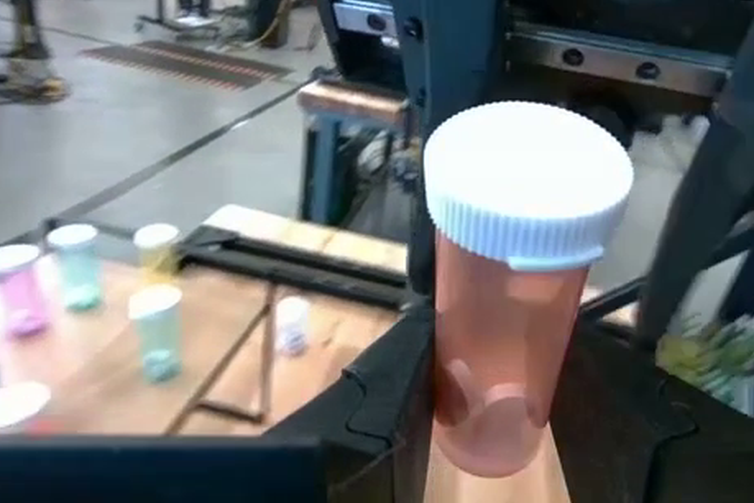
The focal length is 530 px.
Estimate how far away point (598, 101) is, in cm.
15.0
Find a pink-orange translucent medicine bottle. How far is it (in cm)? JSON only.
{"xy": [528, 170], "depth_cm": 7.0}
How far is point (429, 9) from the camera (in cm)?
13.1
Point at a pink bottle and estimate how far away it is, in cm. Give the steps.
Location: (9, 262)
Edge pixels: (9, 245), (21, 336)
Apparent size = sqrt((21 - 9)^2 + (336 - 245)^2) = 92 px
Real size ≈ 6.6 cm
Distance from the camera = focal length * real size / apparent size = 530 * 6.6 / 92 = 38.0 cm
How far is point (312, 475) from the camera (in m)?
0.034
